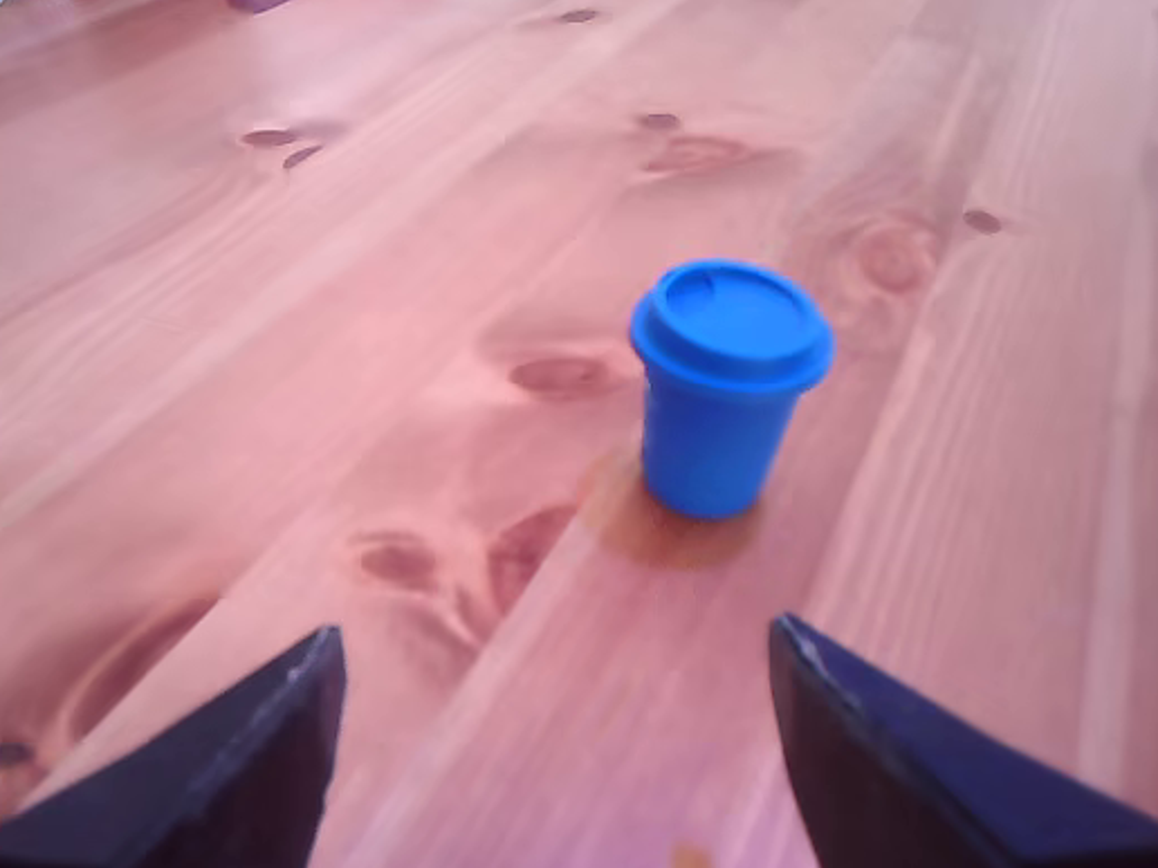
Can the hand, opened 50 mm, get around the small blue coffee capsule at (730,393)?
(1) Yes
(2) No
=> (1)
Depth of the reddish-brown wooden table at (126,285) from the viewer?
(1) 257 mm
(2) 131 mm
(3) 67 mm
(4) 34 mm
=> (1)
I'm wondering how far the small blue coffee capsule at (730,393) is from the reddish-brown wooden table at (126,285).
(1) 162 mm
(2) 235 mm
=> (1)
